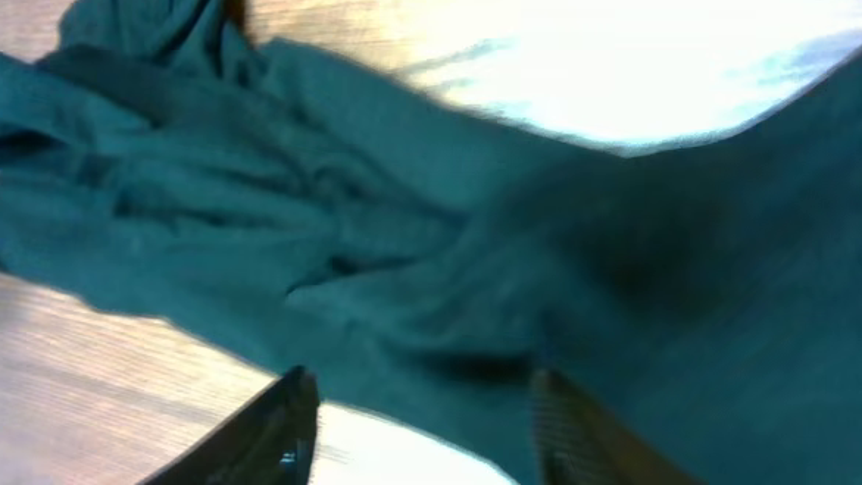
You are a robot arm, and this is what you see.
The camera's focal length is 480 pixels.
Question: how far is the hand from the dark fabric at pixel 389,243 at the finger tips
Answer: 105 millimetres, roughly.

